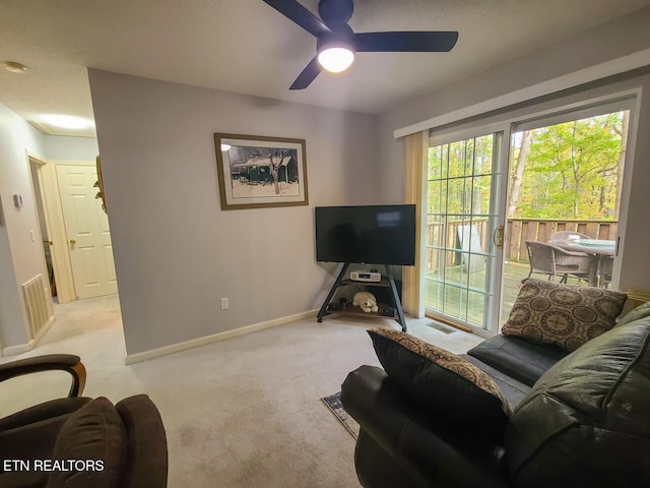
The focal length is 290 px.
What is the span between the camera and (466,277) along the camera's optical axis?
303 cm

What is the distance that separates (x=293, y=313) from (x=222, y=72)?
2.50 metres

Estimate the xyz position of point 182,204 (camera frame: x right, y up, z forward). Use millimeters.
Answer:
(-1327, 364, 2682)

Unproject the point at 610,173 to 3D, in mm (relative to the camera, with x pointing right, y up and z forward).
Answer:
(4361, 1077, 4398)

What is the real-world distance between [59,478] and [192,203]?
2420mm

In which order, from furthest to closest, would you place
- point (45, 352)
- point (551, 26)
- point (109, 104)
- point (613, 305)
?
point (45, 352) → point (109, 104) → point (551, 26) → point (613, 305)

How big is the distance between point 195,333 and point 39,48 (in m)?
2.48

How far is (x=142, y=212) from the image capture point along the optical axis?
8.28 ft

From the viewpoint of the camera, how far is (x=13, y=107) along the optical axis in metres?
2.99

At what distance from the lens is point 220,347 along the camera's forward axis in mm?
2824

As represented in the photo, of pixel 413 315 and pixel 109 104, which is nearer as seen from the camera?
pixel 109 104

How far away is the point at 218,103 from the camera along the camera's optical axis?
2.75 meters

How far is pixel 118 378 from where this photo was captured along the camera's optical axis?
2.33 metres

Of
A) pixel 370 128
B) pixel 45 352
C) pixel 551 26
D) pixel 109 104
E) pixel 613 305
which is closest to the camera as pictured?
pixel 613 305

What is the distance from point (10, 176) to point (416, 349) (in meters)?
4.10

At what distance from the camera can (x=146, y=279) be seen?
2.59 metres

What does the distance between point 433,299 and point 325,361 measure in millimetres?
1642

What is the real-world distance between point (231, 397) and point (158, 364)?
92cm

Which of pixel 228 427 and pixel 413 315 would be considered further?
pixel 413 315

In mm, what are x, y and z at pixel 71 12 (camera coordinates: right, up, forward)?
(-1433, 1307, 1631)

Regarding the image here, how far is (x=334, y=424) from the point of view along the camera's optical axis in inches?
70.5

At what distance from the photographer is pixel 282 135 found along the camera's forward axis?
3.10 metres

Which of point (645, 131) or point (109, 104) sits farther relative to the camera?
point (109, 104)
